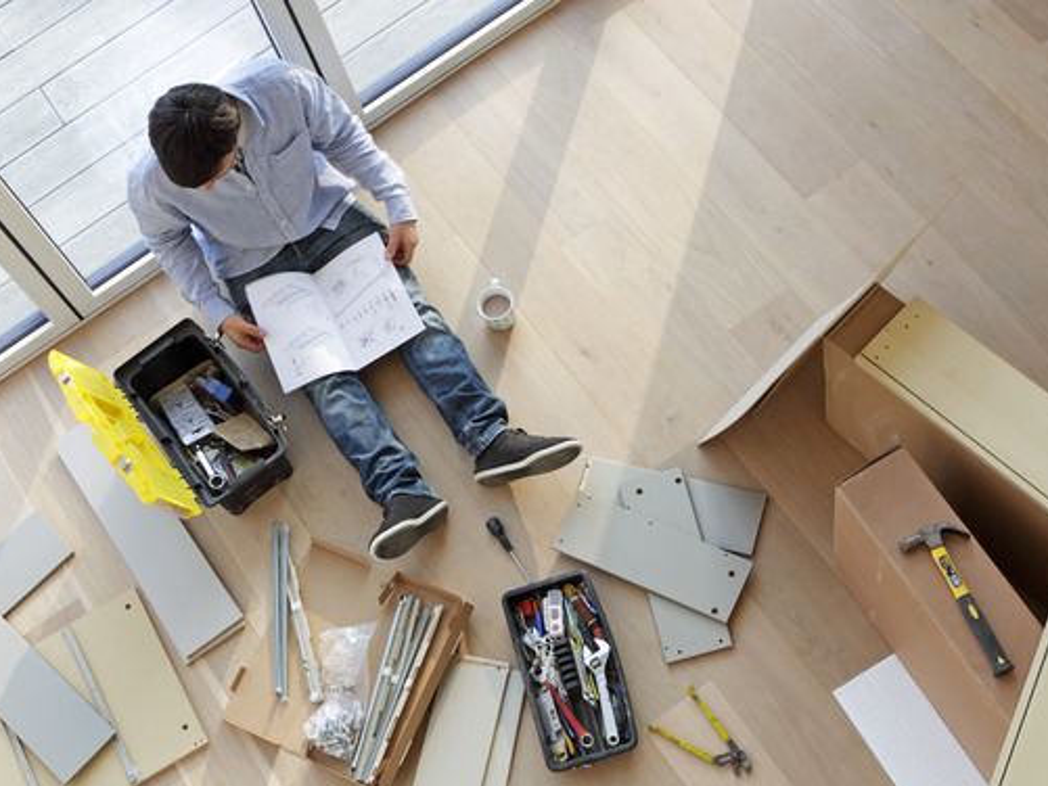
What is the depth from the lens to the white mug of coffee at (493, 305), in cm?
258.0
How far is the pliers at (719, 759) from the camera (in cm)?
219.7
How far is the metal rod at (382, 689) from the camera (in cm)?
230.7
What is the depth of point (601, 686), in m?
2.223
